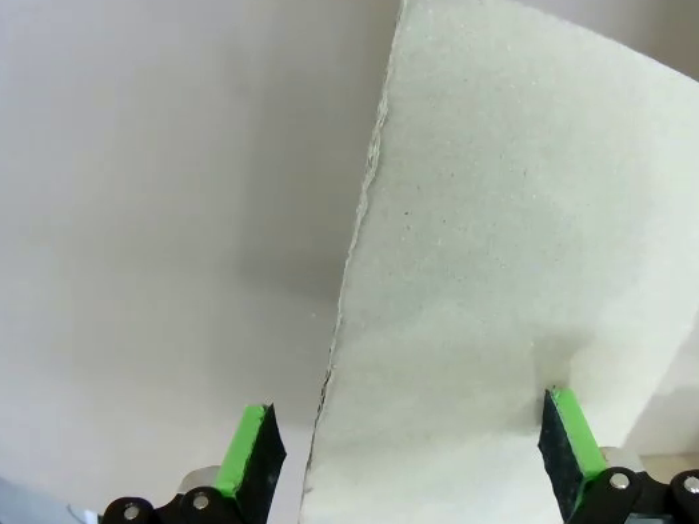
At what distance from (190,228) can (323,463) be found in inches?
5.77

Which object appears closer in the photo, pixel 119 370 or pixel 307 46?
pixel 307 46

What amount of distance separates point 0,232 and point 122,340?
103 millimetres

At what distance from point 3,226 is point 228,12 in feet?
0.605

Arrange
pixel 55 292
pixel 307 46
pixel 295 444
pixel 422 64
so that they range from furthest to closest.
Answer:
pixel 295 444 → pixel 55 292 → pixel 307 46 → pixel 422 64

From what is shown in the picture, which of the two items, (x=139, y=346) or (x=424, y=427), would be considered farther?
(x=139, y=346)

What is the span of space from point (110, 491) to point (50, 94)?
31.5 cm

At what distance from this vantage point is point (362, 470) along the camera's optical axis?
14.1 cm

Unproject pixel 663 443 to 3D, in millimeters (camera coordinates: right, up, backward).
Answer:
(246, -144, -307)

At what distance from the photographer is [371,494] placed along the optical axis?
147 millimetres

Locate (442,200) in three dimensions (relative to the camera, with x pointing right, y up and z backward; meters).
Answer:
(0.020, 0.014, -0.105)

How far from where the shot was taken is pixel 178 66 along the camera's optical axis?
0.203 metres

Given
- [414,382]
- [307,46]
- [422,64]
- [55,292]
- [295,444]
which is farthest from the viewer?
[295,444]

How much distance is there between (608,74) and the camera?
0.092m

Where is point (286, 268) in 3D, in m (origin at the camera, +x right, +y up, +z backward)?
(-0.033, -0.003, -0.248)

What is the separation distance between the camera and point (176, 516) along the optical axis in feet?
0.304

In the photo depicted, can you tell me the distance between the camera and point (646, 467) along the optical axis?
0.301 metres

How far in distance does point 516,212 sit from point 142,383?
26.4 centimetres

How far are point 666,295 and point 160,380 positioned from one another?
10.86 inches

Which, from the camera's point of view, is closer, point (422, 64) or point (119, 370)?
point (422, 64)

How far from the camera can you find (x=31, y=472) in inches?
13.56

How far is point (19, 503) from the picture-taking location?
1.836 meters

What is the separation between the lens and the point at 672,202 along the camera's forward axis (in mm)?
106
